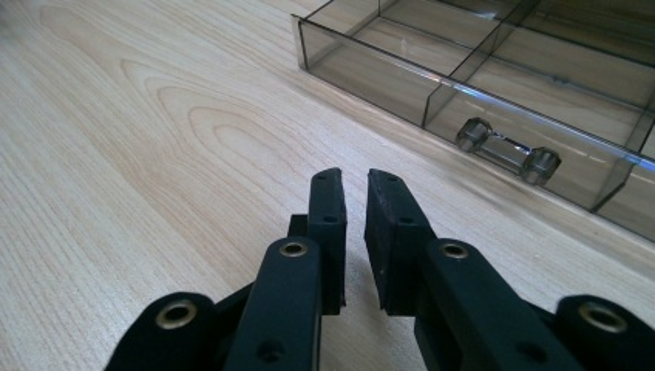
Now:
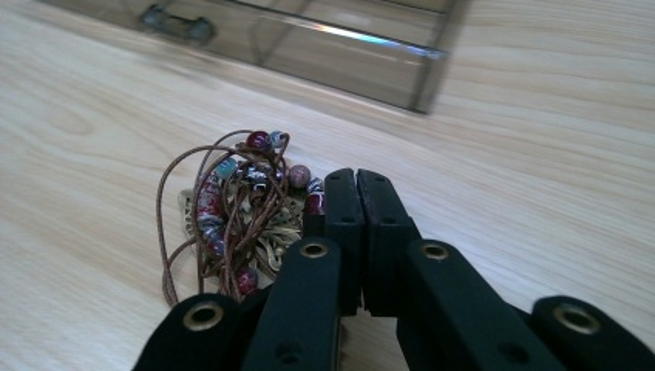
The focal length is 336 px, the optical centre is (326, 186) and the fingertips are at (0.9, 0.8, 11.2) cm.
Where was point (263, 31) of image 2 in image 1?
[615, 173]
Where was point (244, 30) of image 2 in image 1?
[593, 168]
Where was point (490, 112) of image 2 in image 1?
out of view
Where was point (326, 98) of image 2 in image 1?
out of view
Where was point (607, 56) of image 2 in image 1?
out of view
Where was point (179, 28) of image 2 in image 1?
[510, 154]
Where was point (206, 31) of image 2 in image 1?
[552, 167]
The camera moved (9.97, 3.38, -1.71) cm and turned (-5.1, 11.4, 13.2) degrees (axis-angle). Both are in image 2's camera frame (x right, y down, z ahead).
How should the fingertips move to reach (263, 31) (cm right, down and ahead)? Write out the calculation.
Match in image 1: (615, 173)
Lens distortion: small
Without the rotation = (615, 173) rotated by (5.1, -11.4, -13.2) degrees = (506, 96)
Disparity in x = 506 - 263 = 243 px
Pixels from centre = 506 - 326 = 180 px
Depth = (focal length · move right - pixels from centre · move ahead) / disparity = (336 · 9.97 - 180 · (-1.71)) / 243 = (3349.92 - (-307.8)) / 243 = 3657.72 / 243 = 15.1 cm
Right of the camera = (x - centre x) · depth / focal length = (263 - 326) · 15.1 / 336 = -2.8 cm
Down from the camera = (y - centre y) · depth / focal length = (31 - 186) · 15.1 / 336 = -7.0 cm
Offset = (right, down, depth) - fingertips = (-2.8, -7.0, 15.1) - (0.9, 0.8, 11.2) = (-3.7, -7.8, 3.9) cm
Between the fingers? no
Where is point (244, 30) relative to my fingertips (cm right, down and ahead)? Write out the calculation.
Match in image 1: (593, 168)
Lens distortion: small
Without the rotation = (593, 168) rotated by (5.1, -11.4, -13.2) degrees = (488, 95)
Disparity in x = 488 - 244 = 244 px
Pixels from centre = 488 - 326 = 162 px
Depth = (focal length · move right - pixels from centre · move ahead) / disparity = (336 · 9.97 - 162 · (-1.71)) / 244 = (3349.92 - (-277.02)) / 244 = 3626.94 / 244 = 14.9 cm
Right of the camera = (x - centre x) · depth / focal length = (244 - 326) · 14.9 / 336 = -3.6 cm
Down from the camera = (y - centre y) · depth / focal length = (30 - 186) · 14.9 / 336 = -6.9 cm
Offset = (right, down, depth) - fingertips = (-3.6, -6.9, 14.9) - (0.9, 0.8, 11.2) = (-4.5, -7.7, 3.7) cm
Between the fingers? no
